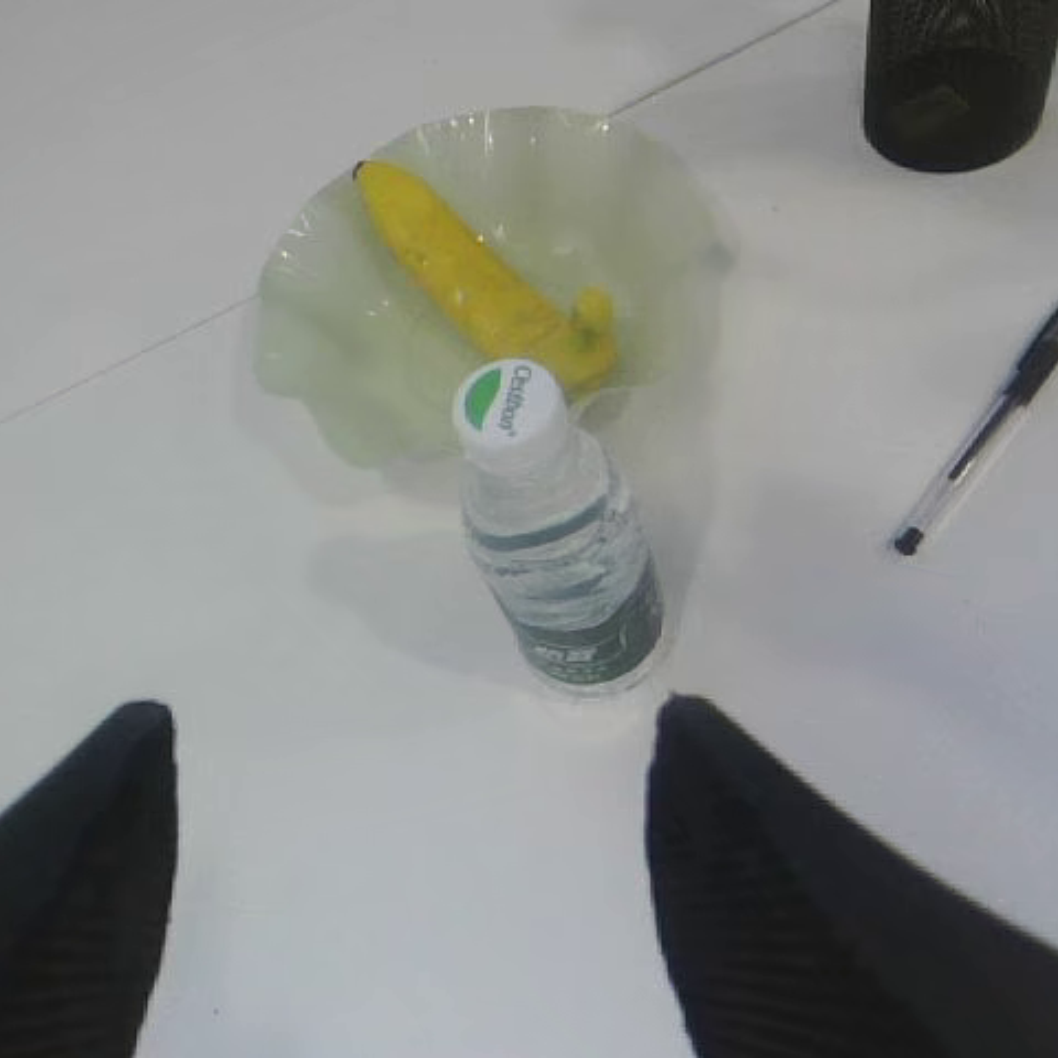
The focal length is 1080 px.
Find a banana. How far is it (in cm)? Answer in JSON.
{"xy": [499, 309], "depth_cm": 50.6}
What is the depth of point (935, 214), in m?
0.512
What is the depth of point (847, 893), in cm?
8.0
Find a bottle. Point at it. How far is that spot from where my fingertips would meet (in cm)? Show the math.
Where the fingertips would meet: pixel (410, 778), depth ≈ 12.0 cm
Bottle: pixel (556, 545), depth ≈ 33.9 cm
Ahead = object depth − fingertip depth = 33.9 − 12.0 = 21.9 cm
Right of the fingertips ≈ 5.0 cm
Down from the fingertips ≈ -1.5 cm
Total distance = √(ahead² + right² + down²) = √(21.9² + 5.0² + (-1.5)²) = 22.5 cm
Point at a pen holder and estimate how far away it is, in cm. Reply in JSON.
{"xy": [957, 67], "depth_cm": 47.4}
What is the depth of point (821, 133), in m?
0.558
